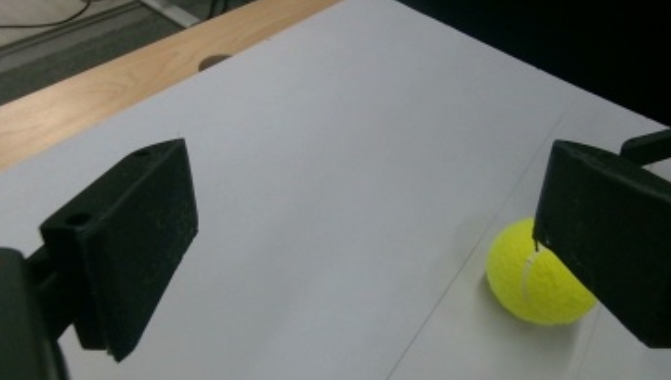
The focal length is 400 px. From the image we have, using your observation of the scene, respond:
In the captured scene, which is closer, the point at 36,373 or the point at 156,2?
the point at 36,373

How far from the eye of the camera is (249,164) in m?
0.32

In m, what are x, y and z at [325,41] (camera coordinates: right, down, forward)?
(-0.012, -0.168, 0.458)

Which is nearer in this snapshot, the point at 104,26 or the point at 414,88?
the point at 414,88

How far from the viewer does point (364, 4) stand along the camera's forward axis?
0.53 meters

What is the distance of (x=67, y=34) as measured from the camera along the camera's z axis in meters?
1.60

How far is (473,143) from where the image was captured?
1.237 ft

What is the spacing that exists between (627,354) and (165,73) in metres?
0.47

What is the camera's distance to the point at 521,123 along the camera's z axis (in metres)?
0.41

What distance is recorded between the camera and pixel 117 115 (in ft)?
1.11

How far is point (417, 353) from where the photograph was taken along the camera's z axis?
0.796 feet

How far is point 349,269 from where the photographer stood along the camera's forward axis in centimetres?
27.4

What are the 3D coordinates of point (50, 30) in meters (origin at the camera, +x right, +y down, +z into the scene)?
(-1.125, -0.630, 1.599)

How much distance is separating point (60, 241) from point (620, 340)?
32.2 centimetres

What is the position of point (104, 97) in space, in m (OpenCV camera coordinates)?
(-0.224, -0.090, 0.393)

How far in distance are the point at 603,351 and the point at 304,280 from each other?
201 millimetres

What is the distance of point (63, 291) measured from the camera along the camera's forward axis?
0.212ft

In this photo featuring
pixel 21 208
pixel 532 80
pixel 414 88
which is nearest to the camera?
pixel 21 208

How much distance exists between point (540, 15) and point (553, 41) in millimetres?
67

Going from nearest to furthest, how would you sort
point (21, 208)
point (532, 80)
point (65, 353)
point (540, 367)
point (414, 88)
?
point (65, 353)
point (540, 367)
point (21, 208)
point (414, 88)
point (532, 80)

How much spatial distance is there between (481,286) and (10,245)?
1.011 ft

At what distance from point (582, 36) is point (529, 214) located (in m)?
0.73

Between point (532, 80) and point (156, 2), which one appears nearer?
point (532, 80)
